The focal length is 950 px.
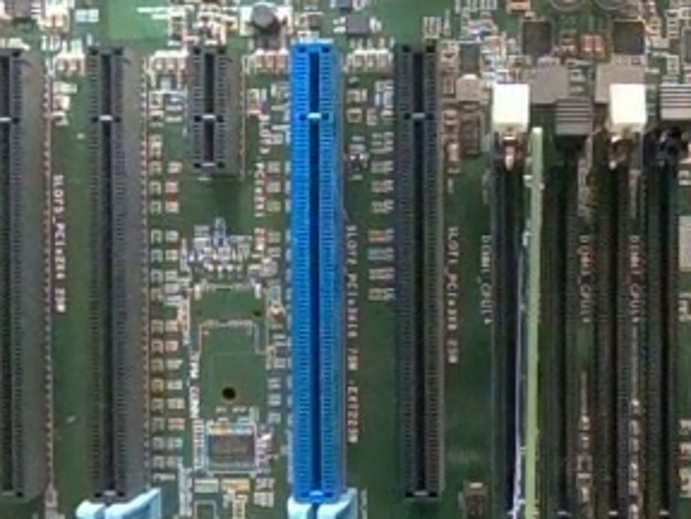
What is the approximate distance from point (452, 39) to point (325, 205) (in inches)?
1.71

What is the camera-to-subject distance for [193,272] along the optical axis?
203 millimetres

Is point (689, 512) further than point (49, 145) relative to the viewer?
No

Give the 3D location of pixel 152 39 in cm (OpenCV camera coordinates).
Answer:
(-3.9, -4.6, 20.4)

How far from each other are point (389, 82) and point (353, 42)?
1.1cm

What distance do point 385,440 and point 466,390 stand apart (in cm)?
2.0

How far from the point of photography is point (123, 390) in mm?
199

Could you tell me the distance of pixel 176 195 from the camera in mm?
203

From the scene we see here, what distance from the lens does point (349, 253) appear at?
198mm

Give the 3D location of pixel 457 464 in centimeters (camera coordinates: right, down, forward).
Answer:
(2.3, 4.2, 19.4)

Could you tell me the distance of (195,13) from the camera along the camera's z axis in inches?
7.96

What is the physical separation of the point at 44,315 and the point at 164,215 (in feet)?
0.105

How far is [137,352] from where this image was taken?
202mm

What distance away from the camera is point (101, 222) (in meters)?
0.200

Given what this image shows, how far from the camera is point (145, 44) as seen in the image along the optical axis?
20.4 cm

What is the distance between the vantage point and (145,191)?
0.668 feet

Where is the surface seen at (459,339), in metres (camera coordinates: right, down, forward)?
(0.024, 0.017, 0.194)

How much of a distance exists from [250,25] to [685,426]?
0.400ft
